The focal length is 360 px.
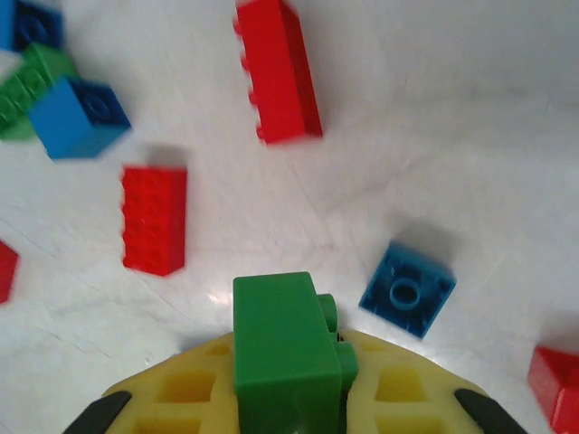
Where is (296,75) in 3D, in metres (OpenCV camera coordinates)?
(0.005, -0.062, 0.153)

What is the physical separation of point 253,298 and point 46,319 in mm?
279

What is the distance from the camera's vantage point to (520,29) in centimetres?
14.6

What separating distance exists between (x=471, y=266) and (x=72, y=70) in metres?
0.26

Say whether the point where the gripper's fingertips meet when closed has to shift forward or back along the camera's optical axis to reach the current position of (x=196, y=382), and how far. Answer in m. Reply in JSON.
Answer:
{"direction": "back", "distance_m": 0.024}

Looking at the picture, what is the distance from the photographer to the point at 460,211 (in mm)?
166

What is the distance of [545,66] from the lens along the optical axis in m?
0.14

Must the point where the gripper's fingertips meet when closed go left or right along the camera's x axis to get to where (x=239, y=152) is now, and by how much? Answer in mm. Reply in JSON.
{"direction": "left", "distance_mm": 27}

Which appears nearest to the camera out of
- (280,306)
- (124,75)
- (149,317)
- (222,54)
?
(280,306)

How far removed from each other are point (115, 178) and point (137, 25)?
0.308ft

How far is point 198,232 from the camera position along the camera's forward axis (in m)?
0.22

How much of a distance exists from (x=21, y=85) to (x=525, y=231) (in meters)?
0.29

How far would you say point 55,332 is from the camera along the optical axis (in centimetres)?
27.9

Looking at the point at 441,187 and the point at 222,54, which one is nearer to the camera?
the point at 441,187

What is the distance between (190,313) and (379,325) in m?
0.12

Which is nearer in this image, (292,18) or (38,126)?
(292,18)

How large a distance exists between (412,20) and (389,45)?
0.01 m

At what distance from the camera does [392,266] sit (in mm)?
163

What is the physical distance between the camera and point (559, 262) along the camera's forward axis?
6.13 inches

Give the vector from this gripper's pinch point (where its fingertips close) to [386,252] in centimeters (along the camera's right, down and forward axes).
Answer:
(4.6, -1.9, 7.5)

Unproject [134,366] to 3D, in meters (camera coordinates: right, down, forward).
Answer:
(-0.109, 0.108, 0.256)

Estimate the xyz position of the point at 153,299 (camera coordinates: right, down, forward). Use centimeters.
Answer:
(-8.9, 5.5, 23.9)

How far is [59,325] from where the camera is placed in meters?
0.28

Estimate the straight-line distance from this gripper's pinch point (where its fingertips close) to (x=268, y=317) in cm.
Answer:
2.5

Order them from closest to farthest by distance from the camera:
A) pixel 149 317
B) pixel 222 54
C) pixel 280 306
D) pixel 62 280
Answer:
pixel 280 306, pixel 222 54, pixel 149 317, pixel 62 280

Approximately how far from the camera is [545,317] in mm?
161

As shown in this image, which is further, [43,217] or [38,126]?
[43,217]
